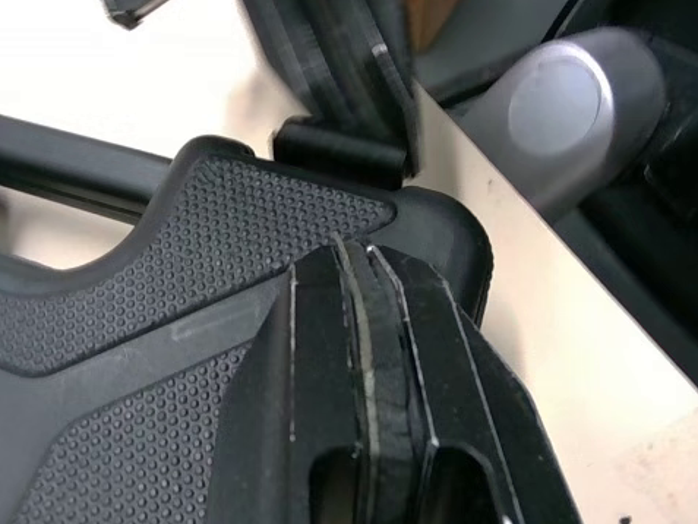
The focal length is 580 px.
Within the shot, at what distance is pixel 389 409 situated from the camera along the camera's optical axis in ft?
0.198

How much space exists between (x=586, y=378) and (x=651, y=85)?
0.750 feet

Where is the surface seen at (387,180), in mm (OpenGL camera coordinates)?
(8, 17, -122)

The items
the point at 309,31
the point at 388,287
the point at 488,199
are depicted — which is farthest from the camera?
the point at 488,199

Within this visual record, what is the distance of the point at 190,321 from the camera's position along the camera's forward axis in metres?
0.095

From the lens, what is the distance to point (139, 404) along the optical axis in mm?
86

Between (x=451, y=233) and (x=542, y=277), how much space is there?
0.161ft

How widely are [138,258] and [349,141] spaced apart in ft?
0.164

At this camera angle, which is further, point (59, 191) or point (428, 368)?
point (59, 191)

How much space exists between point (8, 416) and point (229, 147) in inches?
2.53

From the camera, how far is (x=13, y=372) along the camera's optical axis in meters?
0.092

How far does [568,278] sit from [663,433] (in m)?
0.043

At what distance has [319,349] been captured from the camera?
2.53 inches

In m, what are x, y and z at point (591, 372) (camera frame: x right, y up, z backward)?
(0.059, -0.027, -0.141)

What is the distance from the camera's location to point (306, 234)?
0.107 meters

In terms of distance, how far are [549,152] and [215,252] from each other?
22.0 cm

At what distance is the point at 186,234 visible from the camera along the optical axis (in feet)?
0.348

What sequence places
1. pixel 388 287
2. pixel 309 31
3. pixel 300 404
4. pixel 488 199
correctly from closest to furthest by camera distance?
1. pixel 300 404
2. pixel 388 287
3. pixel 309 31
4. pixel 488 199

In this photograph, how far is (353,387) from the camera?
2.40 inches

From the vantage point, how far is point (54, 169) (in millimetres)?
138

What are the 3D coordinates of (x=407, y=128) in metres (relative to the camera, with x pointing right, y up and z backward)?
(0.013, 0.030, -0.130)

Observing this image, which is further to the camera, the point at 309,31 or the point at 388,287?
the point at 309,31

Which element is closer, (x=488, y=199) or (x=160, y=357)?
(x=160, y=357)
